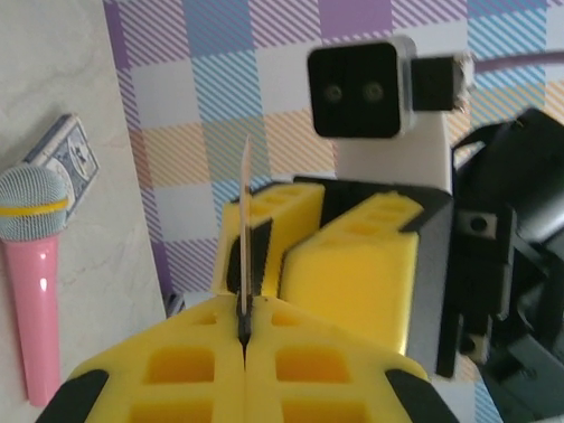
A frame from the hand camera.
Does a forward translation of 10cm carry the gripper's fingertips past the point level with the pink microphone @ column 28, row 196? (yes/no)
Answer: no
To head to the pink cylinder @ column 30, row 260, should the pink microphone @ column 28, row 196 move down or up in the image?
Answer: down
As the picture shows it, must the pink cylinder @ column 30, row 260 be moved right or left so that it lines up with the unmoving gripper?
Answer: right
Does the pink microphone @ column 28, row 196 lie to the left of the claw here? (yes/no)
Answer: yes
